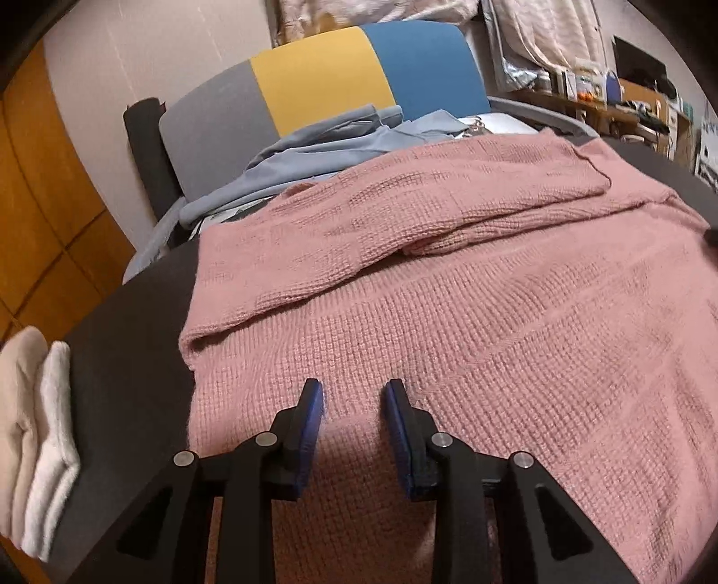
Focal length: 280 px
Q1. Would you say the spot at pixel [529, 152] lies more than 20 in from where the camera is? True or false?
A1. False.

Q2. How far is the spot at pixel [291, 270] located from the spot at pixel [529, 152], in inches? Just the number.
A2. 9.3

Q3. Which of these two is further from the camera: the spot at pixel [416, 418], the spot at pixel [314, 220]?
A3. spot at pixel [314, 220]

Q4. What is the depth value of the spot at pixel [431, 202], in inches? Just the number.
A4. 6.2

